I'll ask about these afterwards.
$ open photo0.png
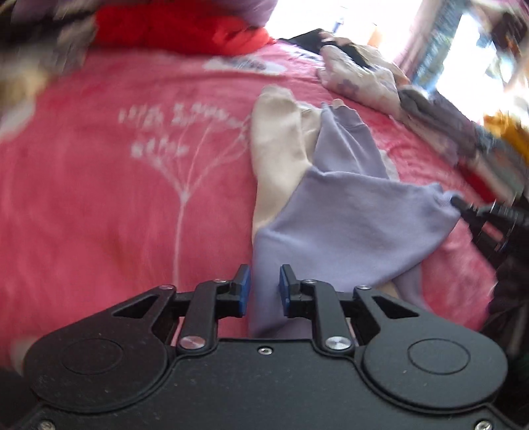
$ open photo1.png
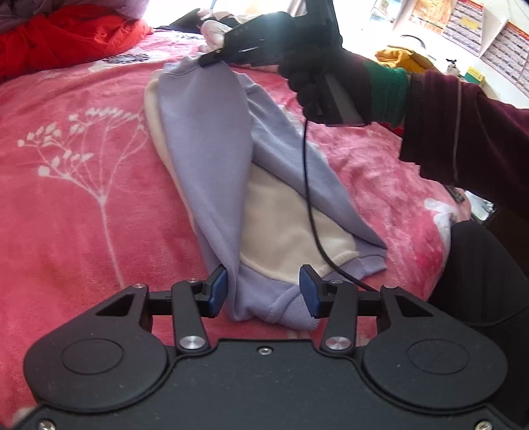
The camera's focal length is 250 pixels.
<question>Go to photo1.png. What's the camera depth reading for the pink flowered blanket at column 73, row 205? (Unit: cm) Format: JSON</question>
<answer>{"answer_cm": 15.9}</answer>
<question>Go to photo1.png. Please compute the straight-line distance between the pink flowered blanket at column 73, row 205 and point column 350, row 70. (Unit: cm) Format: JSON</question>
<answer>{"answer_cm": 27.9}</answer>
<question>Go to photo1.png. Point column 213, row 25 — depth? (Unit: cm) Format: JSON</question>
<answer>{"answer_cm": 49.9}</answer>
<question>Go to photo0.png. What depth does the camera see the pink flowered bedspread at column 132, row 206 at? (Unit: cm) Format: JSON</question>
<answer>{"answer_cm": 19.0}</answer>
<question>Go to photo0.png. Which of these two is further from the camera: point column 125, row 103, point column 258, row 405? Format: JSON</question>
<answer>{"answer": "point column 125, row 103"}</answer>
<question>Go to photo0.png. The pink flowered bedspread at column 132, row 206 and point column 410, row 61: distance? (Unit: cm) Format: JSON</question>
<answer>{"answer_cm": 255.3}</answer>
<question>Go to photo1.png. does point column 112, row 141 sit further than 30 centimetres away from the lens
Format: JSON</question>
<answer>{"answer": false}</answer>
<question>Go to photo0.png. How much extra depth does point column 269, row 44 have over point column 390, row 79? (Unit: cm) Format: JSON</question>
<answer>{"answer_cm": 22.1}</answer>
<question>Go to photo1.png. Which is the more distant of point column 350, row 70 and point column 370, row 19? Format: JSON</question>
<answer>{"answer": "point column 370, row 19"}</answer>
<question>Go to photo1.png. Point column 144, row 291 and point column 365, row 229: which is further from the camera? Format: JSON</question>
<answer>{"answer": "point column 365, row 229"}</answer>
